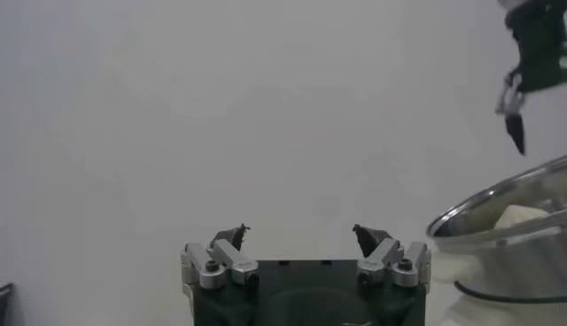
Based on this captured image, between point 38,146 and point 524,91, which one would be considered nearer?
point 524,91

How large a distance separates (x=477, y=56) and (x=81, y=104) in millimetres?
873

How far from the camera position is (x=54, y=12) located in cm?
61.0

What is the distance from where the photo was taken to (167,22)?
2.023 ft

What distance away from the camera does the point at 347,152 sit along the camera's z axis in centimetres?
62.7

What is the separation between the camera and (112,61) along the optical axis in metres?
0.61

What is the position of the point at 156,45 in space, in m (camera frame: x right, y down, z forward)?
(-0.274, -0.252, 0.617)

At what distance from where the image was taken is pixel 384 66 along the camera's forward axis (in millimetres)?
635

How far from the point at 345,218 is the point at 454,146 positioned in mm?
294

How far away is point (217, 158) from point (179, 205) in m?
0.13

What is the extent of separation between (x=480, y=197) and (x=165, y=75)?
0.64 meters

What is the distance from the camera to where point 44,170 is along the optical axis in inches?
24.03

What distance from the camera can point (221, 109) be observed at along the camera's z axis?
2.031 ft

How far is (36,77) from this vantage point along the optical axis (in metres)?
0.61

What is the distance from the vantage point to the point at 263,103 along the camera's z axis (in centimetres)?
62.2

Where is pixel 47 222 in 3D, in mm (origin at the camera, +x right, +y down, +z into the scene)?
(-502, 124, 610)

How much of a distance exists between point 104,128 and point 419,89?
27.03 inches

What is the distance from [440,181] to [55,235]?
2.736 ft

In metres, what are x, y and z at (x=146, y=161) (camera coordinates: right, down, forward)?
(-0.293, -0.005, 0.614)

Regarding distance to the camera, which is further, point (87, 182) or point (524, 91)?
point (87, 182)
